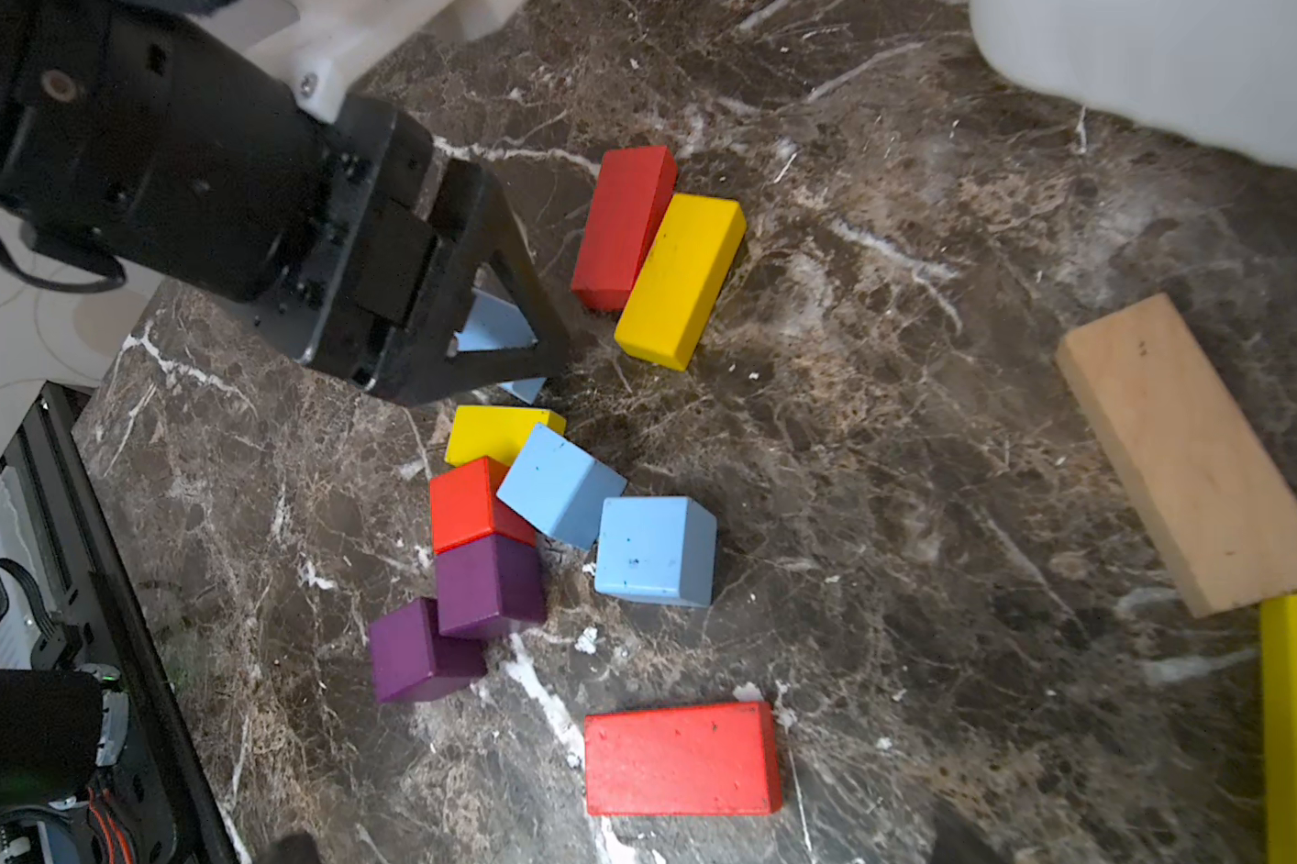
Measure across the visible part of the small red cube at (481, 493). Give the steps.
Actual span ~ 2.9 cm
Edge pixels: (479, 459), (485, 538)
Apparent span = sqrt((485 - 479)**2 + (538 - 459)**2) = 79 px
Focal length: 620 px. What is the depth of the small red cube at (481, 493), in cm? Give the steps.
Distance from the camera = focal length * actual span / apparent span = 620 * 2.9 / 79 = 22.8 cm
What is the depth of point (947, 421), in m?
0.191
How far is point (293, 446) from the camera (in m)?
0.337
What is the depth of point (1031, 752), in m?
0.163
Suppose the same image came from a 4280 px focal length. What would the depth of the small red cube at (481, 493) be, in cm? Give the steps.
Distance from the camera = focal length * actual span / apparent span = 4280 * 2.9 / 79 = 157.1 cm
